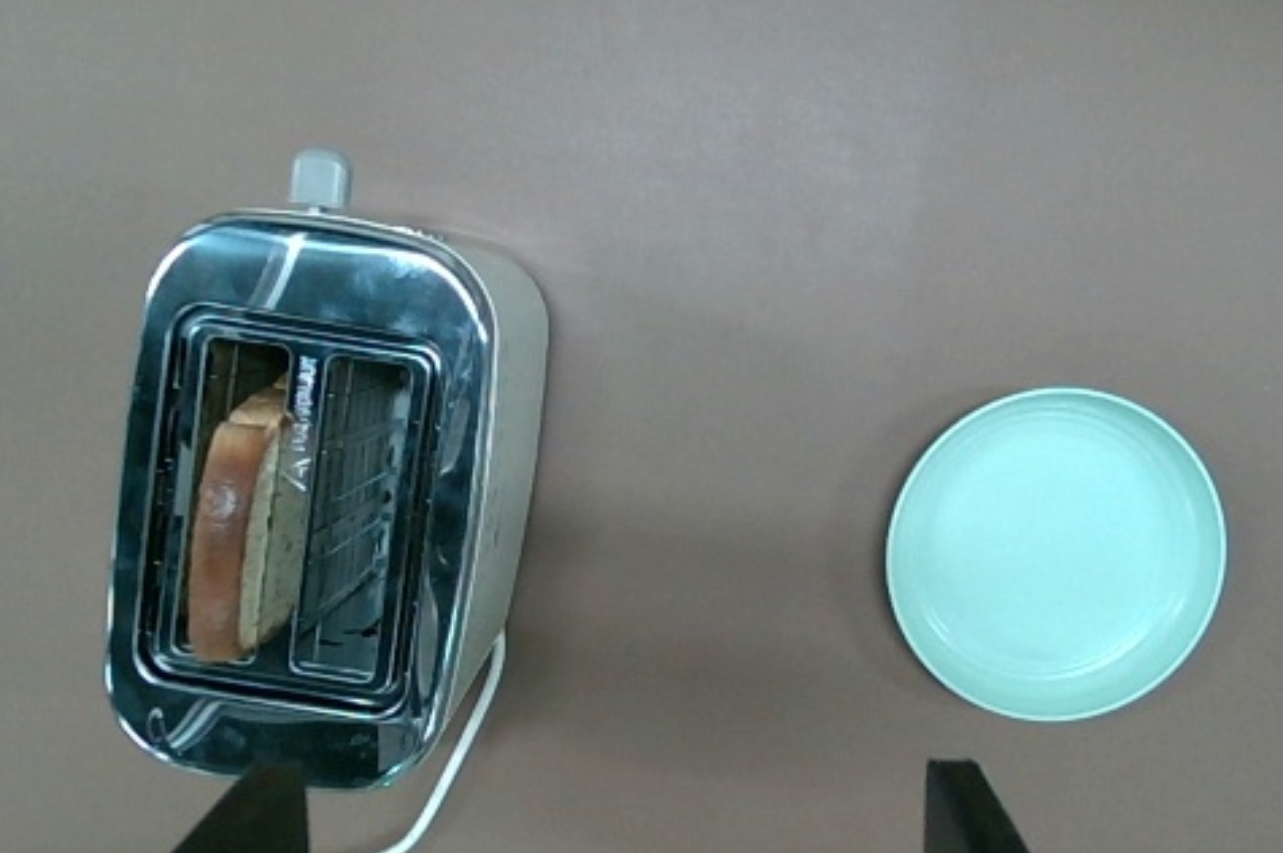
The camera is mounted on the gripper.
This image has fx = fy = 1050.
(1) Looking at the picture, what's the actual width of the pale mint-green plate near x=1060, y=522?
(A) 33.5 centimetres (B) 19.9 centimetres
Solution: (B)
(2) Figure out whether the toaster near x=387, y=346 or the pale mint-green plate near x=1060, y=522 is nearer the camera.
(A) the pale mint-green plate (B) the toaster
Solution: (B)
